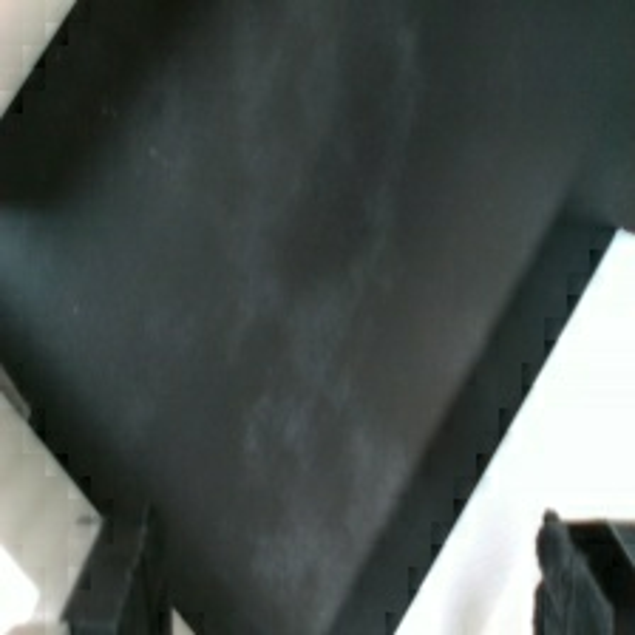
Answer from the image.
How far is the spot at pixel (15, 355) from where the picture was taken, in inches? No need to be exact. 5
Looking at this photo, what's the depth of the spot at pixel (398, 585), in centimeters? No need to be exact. 15
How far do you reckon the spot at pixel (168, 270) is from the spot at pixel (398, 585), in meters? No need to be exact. 0.10
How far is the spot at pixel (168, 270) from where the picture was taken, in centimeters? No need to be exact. 14
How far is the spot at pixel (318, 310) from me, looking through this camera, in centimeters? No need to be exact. 14
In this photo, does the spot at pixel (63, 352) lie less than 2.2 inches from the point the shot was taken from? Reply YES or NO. NO.
